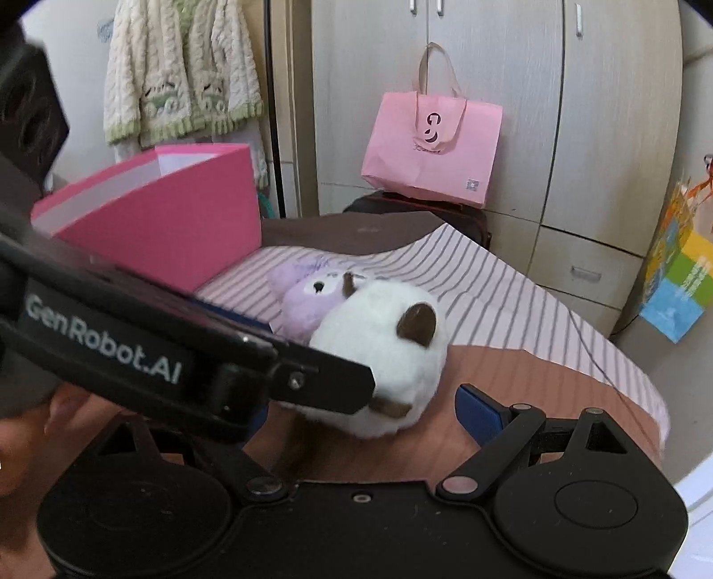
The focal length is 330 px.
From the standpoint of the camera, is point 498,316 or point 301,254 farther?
point 301,254

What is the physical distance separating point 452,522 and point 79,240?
0.25 metres

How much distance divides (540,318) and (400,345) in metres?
0.18

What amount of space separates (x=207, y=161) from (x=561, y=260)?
0.91 meters

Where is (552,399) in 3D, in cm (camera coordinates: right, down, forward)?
(12.5, 5.5, 18.6)

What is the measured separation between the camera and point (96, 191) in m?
0.29

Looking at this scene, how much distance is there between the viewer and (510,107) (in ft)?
2.12

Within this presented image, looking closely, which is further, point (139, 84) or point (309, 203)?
point (309, 203)

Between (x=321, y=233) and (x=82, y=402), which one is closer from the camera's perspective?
(x=82, y=402)

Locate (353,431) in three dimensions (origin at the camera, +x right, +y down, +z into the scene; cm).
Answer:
(-0.4, 5.7, 15.7)

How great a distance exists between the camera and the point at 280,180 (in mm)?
838

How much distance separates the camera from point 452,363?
0.697 ft

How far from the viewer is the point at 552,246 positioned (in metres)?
0.81

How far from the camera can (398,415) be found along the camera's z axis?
0.452 feet

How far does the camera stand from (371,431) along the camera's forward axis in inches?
6.01

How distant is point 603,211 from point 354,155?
0.73 metres

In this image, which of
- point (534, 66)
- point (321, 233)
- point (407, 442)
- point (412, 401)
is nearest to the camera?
point (412, 401)

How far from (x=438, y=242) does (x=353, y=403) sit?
309 mm

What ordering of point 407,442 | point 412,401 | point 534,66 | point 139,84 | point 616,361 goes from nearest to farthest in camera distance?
point 412,401 → point 407,442 → point 616,361 → point 534,66 → point 139,84

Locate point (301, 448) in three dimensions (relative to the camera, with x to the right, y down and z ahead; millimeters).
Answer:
(-31, 70, 162)

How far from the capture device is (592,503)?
43mm

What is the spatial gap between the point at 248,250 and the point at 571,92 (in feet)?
2.68

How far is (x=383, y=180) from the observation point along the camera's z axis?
77.1cm
